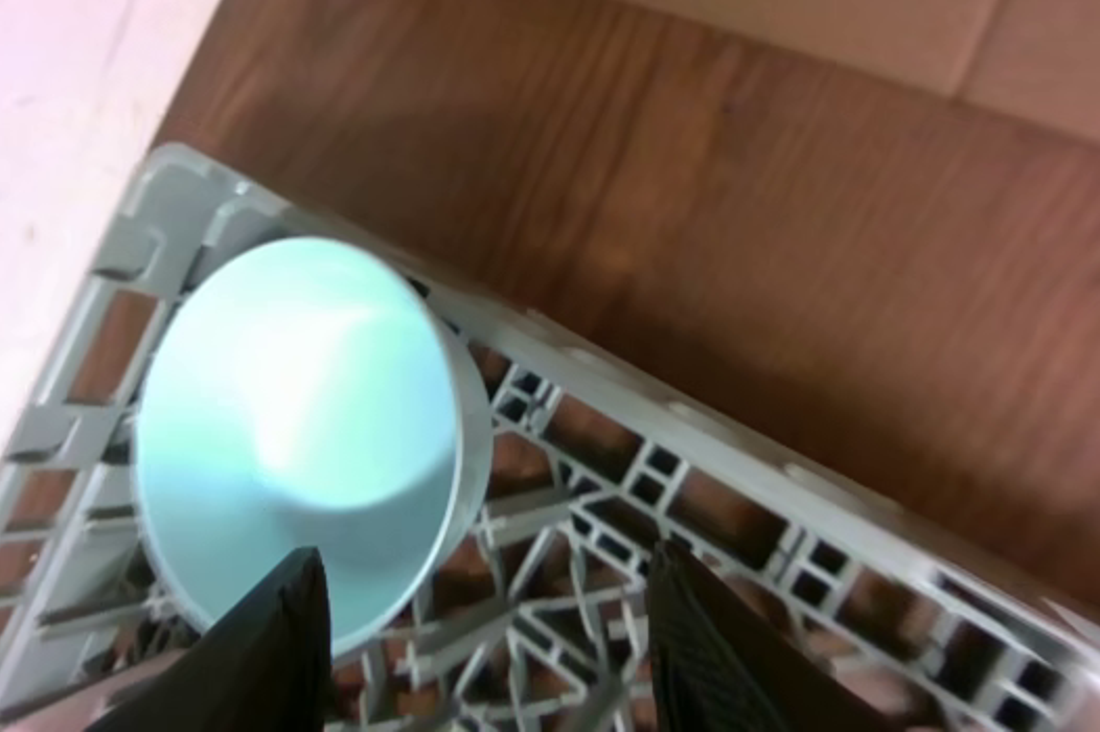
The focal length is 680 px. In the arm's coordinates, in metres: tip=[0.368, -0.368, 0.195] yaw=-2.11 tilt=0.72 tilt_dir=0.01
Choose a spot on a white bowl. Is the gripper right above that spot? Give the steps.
White bowl: at (314, 425)
Spot straight below the gripper: (699, 517)
Offset right in the image ≈ -0.121 m
Offset up in the image ≈ 0.034 m
Image right, in the arm's axes = (cos(yaw), sin(yaw)) = (cos(-2.11), sin(-2.11)) = (-0.513, -0.858)
Image up, in the arm's axes = (-sin(yaw), cos(yaw)) = (0.858, -0.513)
Move = offset right × image right + offset up × image up = -0.121 × (-0.513, -0.858) + 0.034 × (0.858, -0.513) = (0.091, 0.086) m
Goal = tip + move = (0.368, -0.368) + (0.091, 0.086) = (0.459, -0.282) m
Length of the move = √(0.091² + 0.086²) = 0.125 m
Lined up (within 0.02 m)? 0.125 ≥ 0.02, so no
